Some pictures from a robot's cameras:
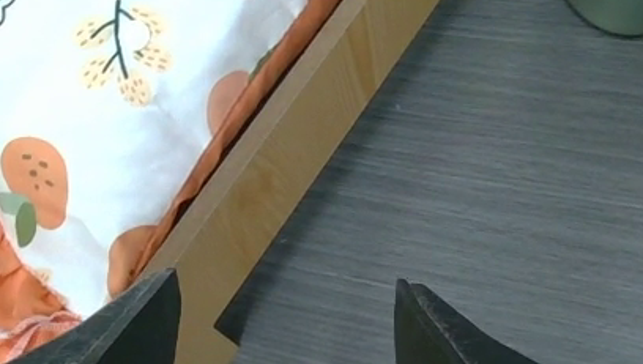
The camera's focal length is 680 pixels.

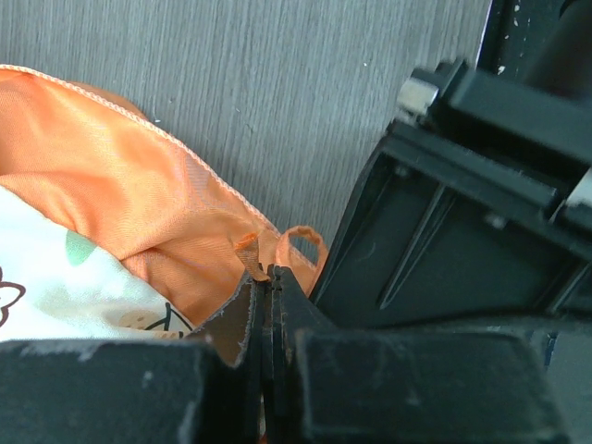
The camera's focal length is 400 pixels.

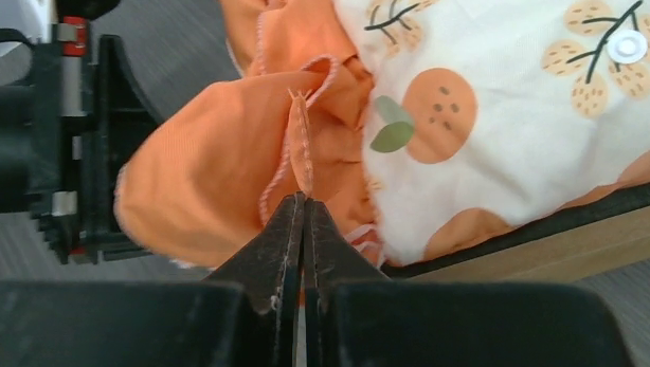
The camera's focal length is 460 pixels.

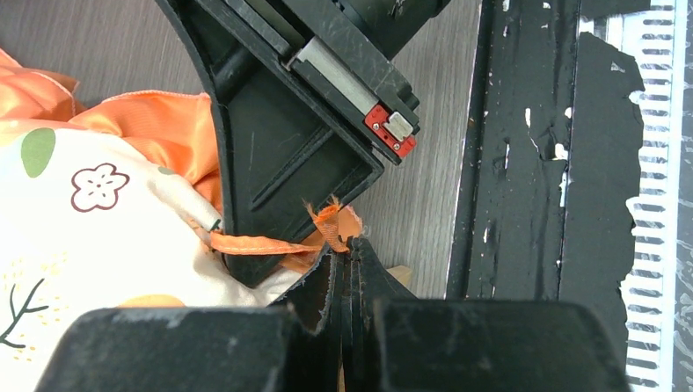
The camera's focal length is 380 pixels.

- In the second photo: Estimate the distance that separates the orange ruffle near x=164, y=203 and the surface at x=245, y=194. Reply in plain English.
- They're about 3.3 inches apart.
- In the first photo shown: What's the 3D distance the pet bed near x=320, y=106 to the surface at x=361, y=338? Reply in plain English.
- That's roughly 4.7 inches.
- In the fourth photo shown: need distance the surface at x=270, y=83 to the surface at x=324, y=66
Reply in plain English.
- The distance is about 1.0 inches.
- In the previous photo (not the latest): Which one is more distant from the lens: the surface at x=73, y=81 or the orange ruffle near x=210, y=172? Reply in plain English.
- The surface at x=73, y=81, it's more distant.
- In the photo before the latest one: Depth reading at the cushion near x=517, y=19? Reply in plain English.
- Around 6.4 inches.
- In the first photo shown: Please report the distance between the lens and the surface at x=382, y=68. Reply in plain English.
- 13.4 inches, roughly.
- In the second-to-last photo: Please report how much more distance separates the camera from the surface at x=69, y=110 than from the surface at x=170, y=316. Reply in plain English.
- It's 5.8 inches farther away.
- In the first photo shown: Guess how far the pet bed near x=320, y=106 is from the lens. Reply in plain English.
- Maybe 11.8 inches.
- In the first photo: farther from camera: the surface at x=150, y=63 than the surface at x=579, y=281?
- No.
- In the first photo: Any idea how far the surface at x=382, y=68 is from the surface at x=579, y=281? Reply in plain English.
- Estimated: 5.6 inches.
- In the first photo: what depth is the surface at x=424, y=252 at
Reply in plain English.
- Close to 13.9 inches.
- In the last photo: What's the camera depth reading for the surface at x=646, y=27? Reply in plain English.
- Maybe 10.3 inches.
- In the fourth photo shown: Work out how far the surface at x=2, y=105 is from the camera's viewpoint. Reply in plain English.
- I'd say 8.7 inches.
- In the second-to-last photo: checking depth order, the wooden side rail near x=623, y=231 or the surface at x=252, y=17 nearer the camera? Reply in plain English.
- Closer: the wooden side rail near x=623, y=231
